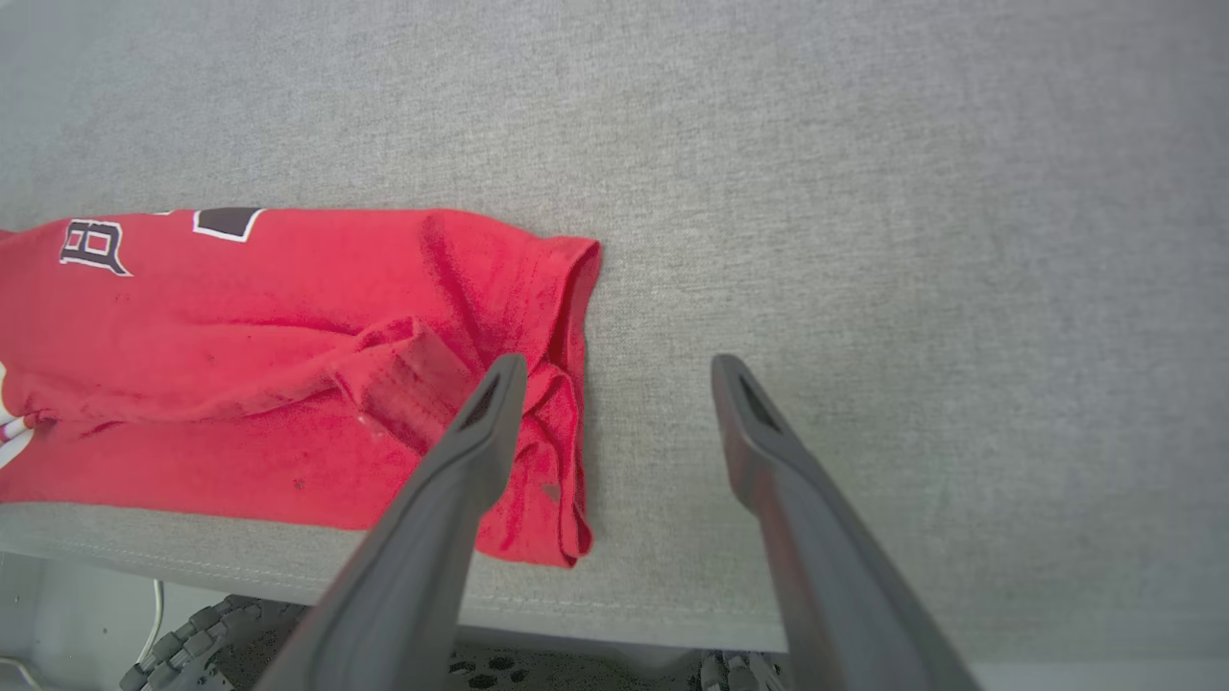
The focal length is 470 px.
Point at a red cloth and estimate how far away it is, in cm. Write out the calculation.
Location: (206, 327)
Endpoints: (291, 522), (301, 210)
Size in the image = sqrt((301 - 291)^2 + (522 - 210)^2) = 312 px
Physical size: about 12.7 cm
Depth = focal length * physical size / size in the image = 470 * 12.7 / 312 = 19.1 cm
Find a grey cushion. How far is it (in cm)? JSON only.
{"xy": [894, 188], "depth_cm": 15.3}
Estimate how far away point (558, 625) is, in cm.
16.8
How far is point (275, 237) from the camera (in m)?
0.19
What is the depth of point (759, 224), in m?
0.16
